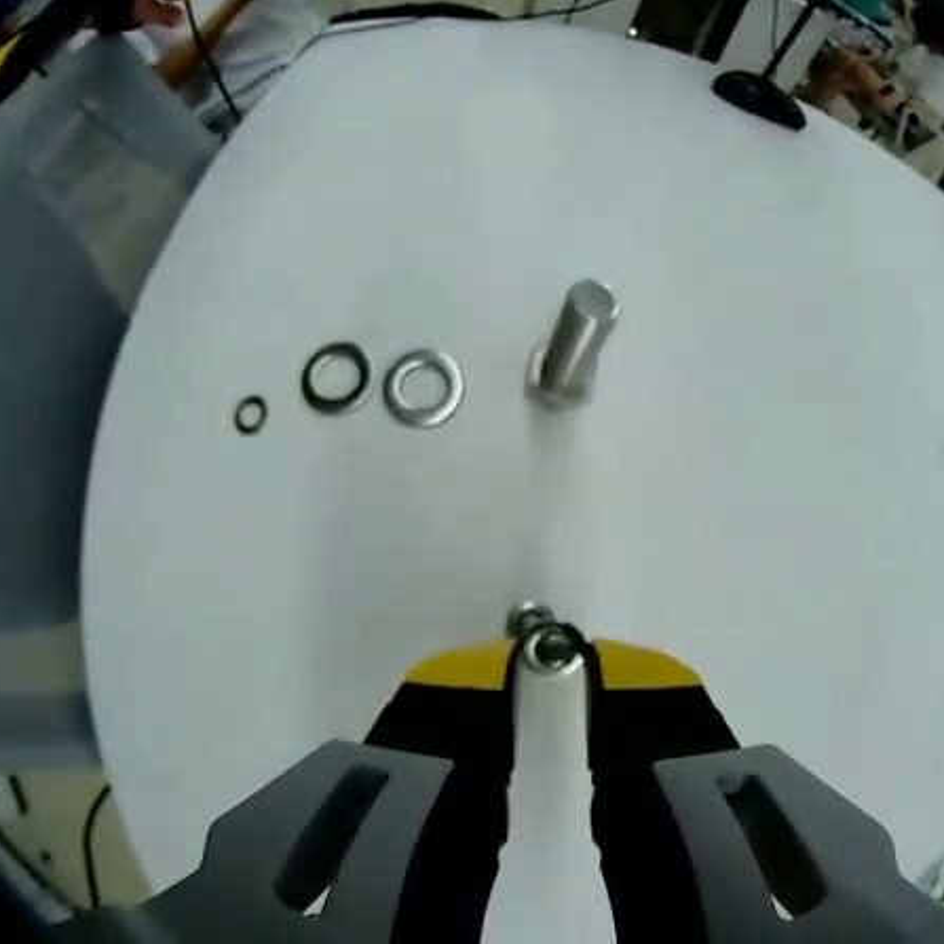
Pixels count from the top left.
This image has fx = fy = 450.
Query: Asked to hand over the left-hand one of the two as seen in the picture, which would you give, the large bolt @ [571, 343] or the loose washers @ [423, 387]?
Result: the loose washers
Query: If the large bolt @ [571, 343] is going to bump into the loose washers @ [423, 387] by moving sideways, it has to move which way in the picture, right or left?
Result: left
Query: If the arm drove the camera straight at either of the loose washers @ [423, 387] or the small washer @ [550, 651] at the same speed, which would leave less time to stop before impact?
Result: the small washer
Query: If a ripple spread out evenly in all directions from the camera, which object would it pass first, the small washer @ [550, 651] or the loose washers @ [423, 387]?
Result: the small washer
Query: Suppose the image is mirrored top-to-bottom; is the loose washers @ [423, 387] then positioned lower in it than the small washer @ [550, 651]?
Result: yes
